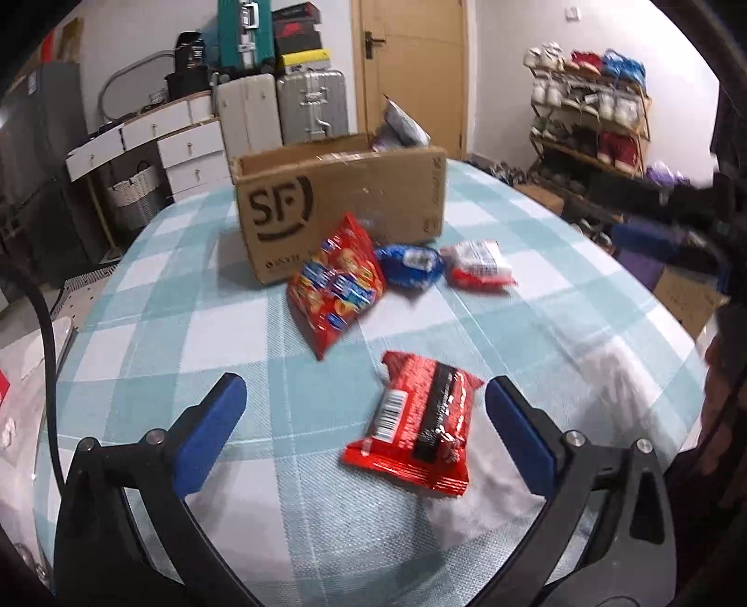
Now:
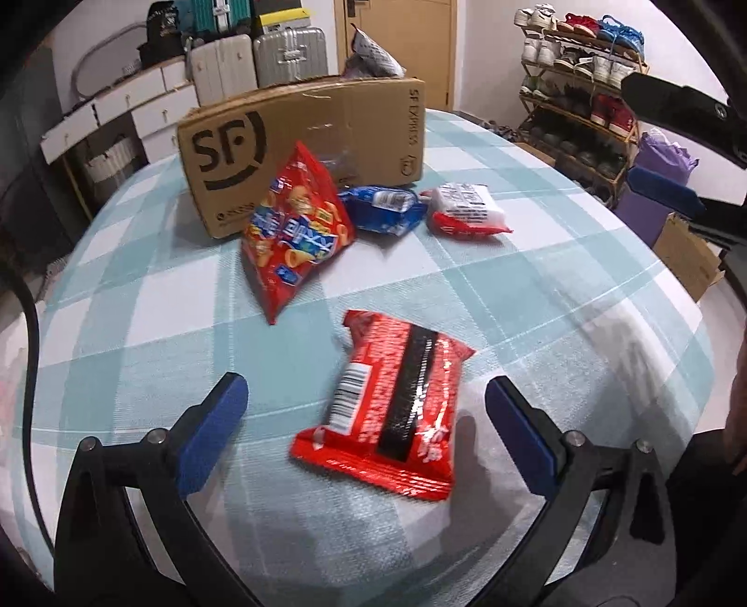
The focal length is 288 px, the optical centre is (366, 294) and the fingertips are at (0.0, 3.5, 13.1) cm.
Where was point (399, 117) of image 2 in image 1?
[424, 183]
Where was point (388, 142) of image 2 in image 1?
[414, 204]
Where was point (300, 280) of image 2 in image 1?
[346, 326]
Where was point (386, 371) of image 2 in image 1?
[419, 396]
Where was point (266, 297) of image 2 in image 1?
[317, 338]
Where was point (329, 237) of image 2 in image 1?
[370, 292]
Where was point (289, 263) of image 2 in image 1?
[338, 311]
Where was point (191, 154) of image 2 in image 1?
[247, 209]
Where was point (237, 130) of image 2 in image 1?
[288, 192]
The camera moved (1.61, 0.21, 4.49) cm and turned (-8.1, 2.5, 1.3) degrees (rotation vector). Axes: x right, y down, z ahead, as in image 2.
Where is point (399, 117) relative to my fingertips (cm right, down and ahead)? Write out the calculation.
Match in image 1: (424, 183)
Lens distortion: too large to triangulate
Depth ≈ 23.6 cm
Right of the camera ≈ 3.2 cm
Down from the camera ≈ -16.8 cm
From the fingertips = (right, down, depth) - fingertips = (3.2, -16.8, 23.6) - (0.0, 3.5, 13.1) = (3.2, -20.3, 10.5) cm
Between the fingers? no
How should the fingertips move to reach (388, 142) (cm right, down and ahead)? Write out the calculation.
Match in image 1: (414, 204)
Lens distortion: too large to triangulate
Depth ≈ 25.2 cm
Right of the camera ≈ 2.2 cm
Down from the camera ≈ -14.8 cm
From the fingertips = (right, down, depth) - fingertips = (2.2, -14.8, 25.2) - (0.0, 3.5, 13.1) = (2.2, -18.3, 12.1) cm
Between the fingers? no
